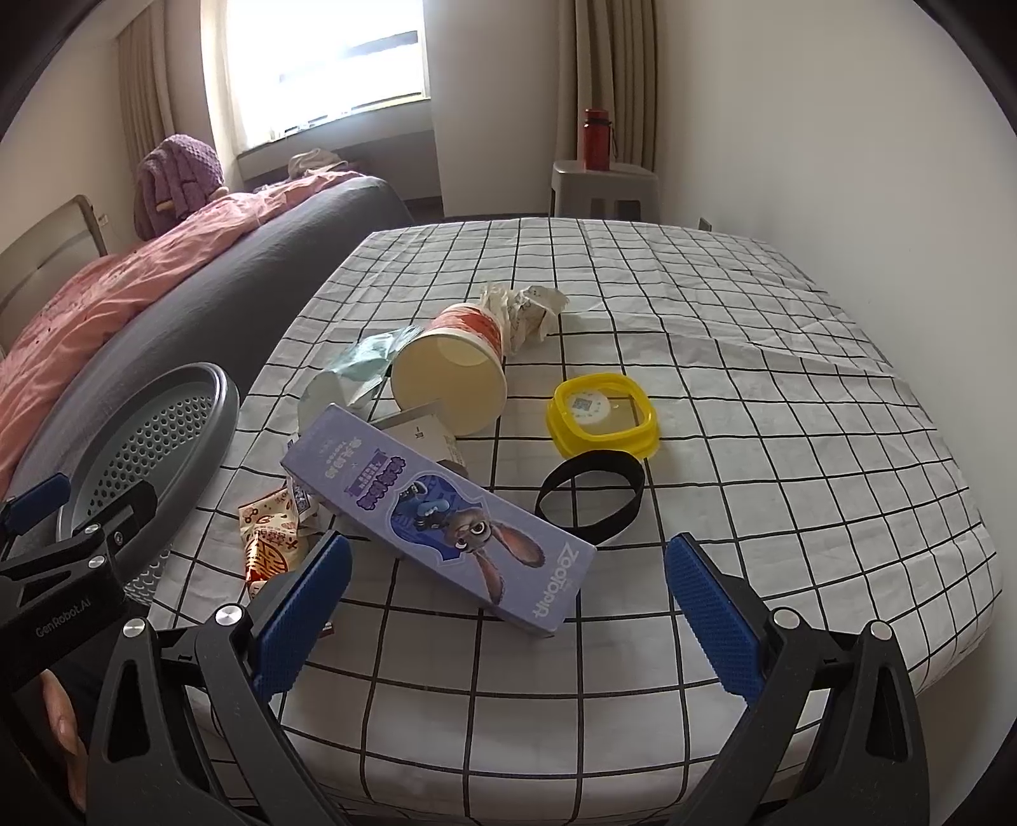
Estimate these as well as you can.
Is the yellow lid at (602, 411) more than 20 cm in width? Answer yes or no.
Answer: No
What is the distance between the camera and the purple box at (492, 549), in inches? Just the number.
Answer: 6.1
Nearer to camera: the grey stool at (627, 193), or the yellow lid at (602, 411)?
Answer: yellow lid
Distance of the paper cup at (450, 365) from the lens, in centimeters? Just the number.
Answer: 22.4
